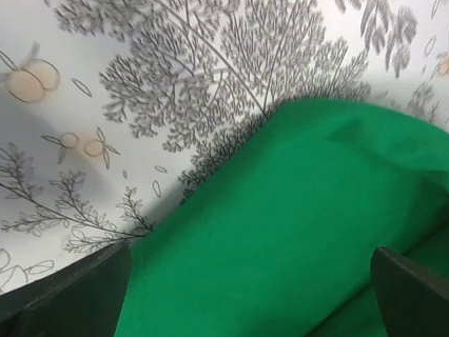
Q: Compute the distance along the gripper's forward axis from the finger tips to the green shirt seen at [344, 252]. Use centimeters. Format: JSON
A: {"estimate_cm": 6.0}
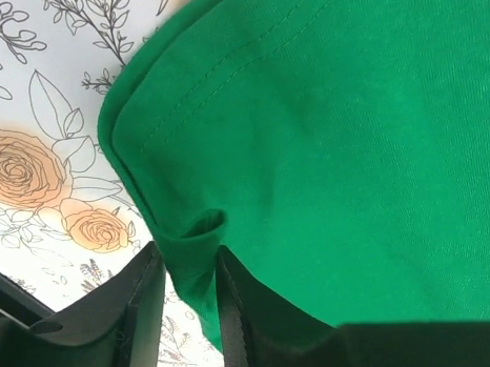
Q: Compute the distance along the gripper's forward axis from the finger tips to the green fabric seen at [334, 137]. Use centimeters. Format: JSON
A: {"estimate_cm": 2.9}
